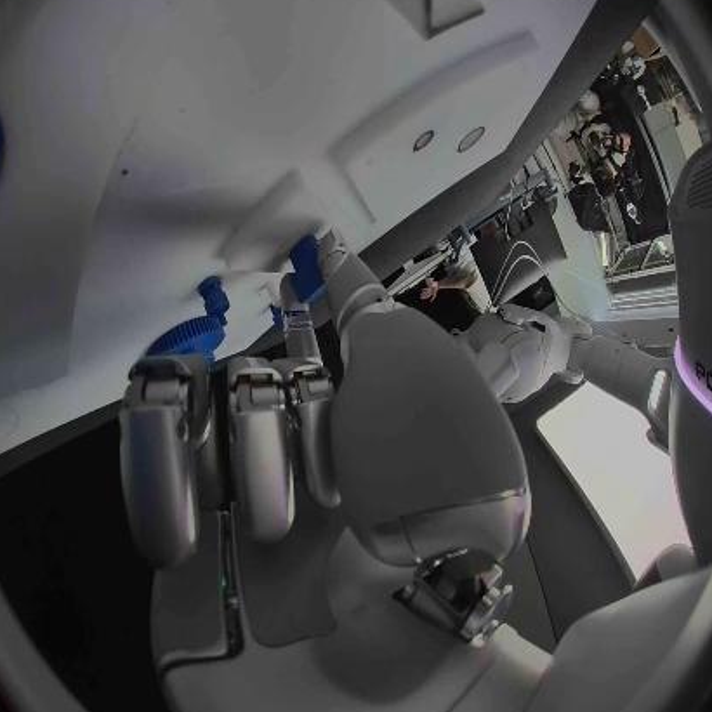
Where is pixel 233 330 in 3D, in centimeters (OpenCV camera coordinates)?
(-12.3, -1.9, 21.5)

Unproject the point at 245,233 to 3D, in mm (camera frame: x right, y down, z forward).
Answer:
(-49, -43, 91)

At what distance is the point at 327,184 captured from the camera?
9.7cm

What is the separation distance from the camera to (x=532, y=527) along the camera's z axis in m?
1.303

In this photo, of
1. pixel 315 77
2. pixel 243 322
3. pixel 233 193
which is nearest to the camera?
pixel 315 77

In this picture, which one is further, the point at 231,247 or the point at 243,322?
the point at 243,322

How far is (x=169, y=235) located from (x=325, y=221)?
3.37 inches

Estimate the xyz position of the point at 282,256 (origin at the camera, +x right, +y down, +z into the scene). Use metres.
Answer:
(-0.043, -0.047, 0.127)

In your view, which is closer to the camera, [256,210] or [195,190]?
[195,190]

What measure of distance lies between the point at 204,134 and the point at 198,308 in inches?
4.27

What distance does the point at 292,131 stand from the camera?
5.9 centimetres

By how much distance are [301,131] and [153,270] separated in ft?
0.231

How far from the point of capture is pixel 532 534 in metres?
1.267

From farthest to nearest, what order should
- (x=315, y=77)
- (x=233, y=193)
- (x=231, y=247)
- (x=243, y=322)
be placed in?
(x=243, y=322) > (x=231, y=247) > (x=233, y=193) > (x=315, y=77)

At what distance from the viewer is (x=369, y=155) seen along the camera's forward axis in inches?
3.65

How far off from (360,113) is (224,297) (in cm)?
10.0

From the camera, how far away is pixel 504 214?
1.141 meters

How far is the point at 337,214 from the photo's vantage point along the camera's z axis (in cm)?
12.8

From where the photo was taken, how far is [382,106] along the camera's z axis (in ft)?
0.223

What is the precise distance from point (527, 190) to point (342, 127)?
149.9 cm

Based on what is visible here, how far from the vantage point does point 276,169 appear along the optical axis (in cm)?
7.1

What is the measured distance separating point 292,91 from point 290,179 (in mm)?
36

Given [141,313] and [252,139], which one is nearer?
[252,139]
